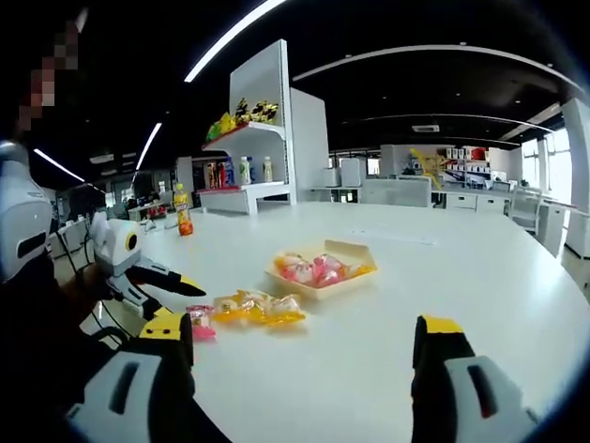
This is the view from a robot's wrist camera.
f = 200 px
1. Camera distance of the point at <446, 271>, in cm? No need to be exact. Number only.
30
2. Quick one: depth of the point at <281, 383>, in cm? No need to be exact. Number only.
15
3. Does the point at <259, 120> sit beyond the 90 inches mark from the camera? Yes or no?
No.
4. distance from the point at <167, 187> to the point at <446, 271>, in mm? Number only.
7313
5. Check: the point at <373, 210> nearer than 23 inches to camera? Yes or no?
No.
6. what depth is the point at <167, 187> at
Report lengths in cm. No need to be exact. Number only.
574
